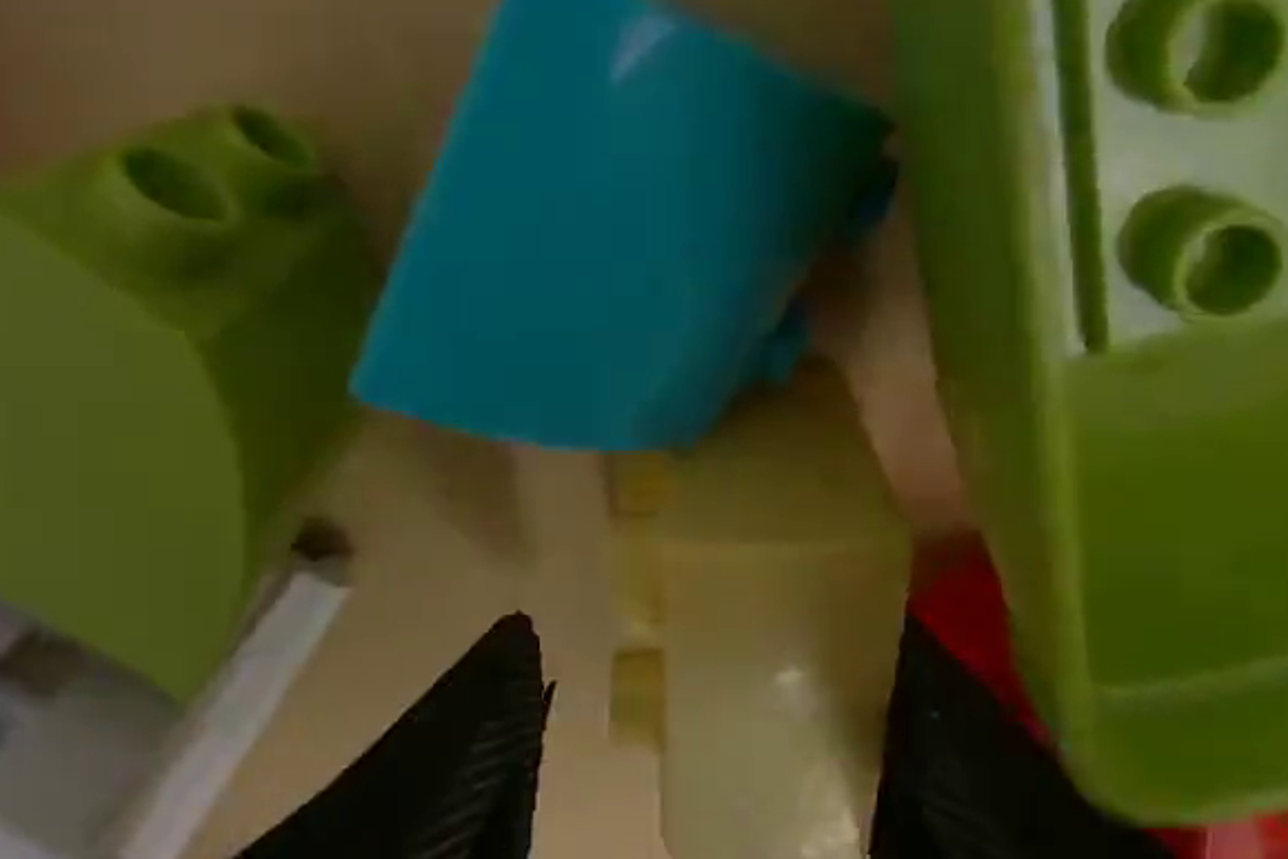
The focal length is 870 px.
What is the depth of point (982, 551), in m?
0.10
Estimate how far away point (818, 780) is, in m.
0.08
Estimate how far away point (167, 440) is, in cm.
6.2
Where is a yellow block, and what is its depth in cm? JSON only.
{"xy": [782, 620], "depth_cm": 7.1}
